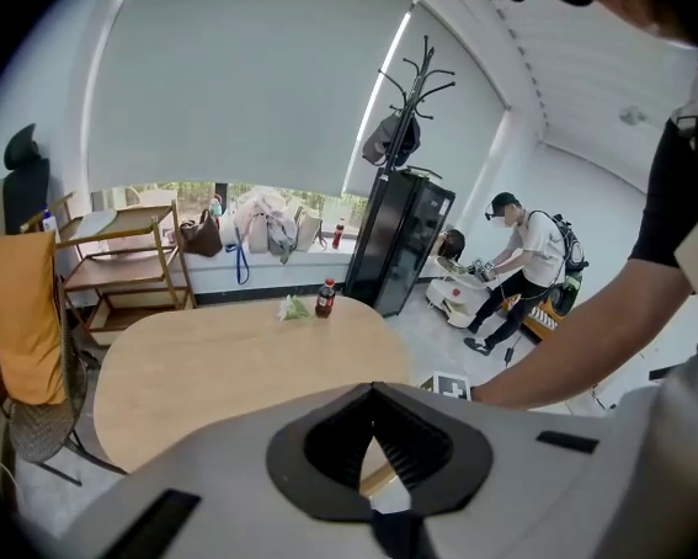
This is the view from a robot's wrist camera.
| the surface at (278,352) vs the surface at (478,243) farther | the surface at (478,243) |
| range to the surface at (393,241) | 110.3 cm |
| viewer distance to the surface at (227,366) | 43.6 cm |
